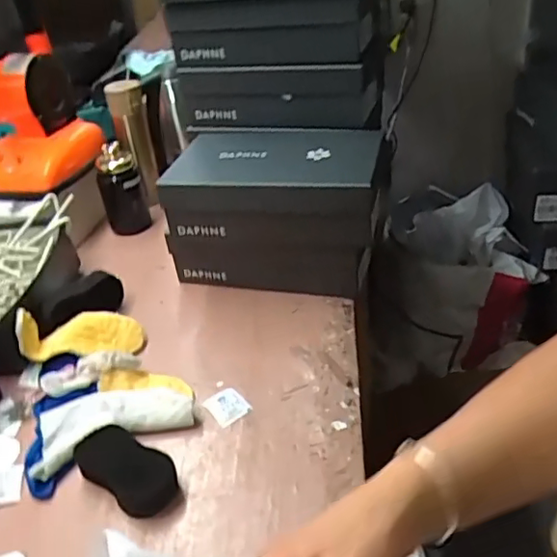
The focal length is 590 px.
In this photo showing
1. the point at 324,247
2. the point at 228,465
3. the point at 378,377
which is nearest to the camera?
the point at 228,465

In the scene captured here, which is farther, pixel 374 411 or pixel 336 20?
pixel 374 411

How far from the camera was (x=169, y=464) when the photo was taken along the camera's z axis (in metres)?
0.620

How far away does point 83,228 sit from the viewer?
3.850 feet

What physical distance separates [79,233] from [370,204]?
0.664m

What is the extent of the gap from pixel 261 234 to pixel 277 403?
0.771 ft

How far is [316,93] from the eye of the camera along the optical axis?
90.0cm

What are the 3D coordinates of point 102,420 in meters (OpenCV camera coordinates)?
(-0.206, 0.167, 0.688)

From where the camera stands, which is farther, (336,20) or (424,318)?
(424,318)

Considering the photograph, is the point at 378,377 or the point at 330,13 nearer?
the point at 330,13

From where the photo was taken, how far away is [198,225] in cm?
83.2

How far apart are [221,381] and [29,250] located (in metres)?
0.371

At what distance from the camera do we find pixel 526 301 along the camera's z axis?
1.084 meters

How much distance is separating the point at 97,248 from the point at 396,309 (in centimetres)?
54.2

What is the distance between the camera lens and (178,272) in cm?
91.9

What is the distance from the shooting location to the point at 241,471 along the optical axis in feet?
2.049

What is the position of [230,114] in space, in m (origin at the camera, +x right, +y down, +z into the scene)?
(-0.077, -0.264, 0.942)

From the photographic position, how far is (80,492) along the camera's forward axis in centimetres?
63.6

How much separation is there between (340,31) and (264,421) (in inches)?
22.52

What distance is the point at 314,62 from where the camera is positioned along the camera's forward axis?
86.7cm

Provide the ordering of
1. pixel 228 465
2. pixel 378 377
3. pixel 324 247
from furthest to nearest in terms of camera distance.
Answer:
1. pixel 378 377
2. pixel 324 247
3. pixel 228 465

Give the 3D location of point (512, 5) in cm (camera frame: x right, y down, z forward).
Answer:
(46.2, -54.0, 116.1)

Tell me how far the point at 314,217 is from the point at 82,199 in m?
0.531
